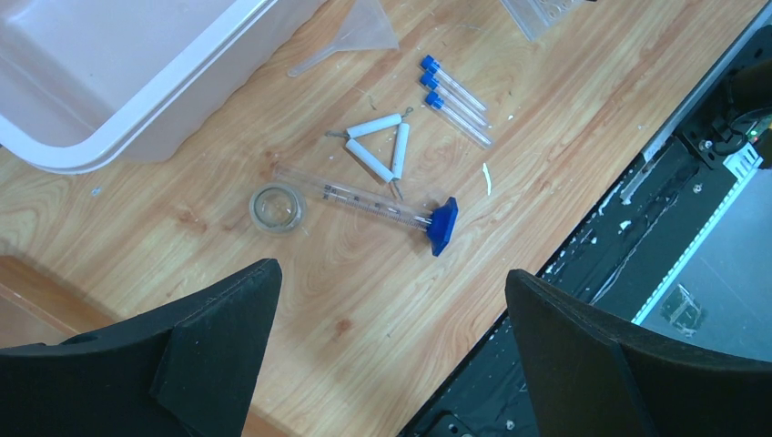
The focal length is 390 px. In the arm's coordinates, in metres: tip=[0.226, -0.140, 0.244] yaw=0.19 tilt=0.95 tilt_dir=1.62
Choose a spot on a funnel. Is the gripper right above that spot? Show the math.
Funnel: pixel (365, 34)
Going straight down, the gripper lands at: (347, 256)
Offset right in the image ≈ 0.010 m
Offset up in the image ≈ 0.212 m
Image right, in the arm's axes = (cos(yaw), sin(yaw)) = (cos(0.19), sin(0.19)) = (0.982, 0.189)
Image up, in the arm's axes = (-sin(yaw), cos(yaw)) = (-0.189, 0.982)
Move = offset right × image right + offset up × image up = 0.010 × (0.982, 0.189) + 0.212 × (-0.189, 0.982) = (-0.030, 0.210) m
Target = tip + move = (0.226, -0.140) + (-0.030, 0.210) = (0.196, 0.070) m
Distance to move = √((-0.030)² + 0.210²) = 0.212 m
Lined up (within 0.02 m)? 0.212 ≥ 0.02, so no
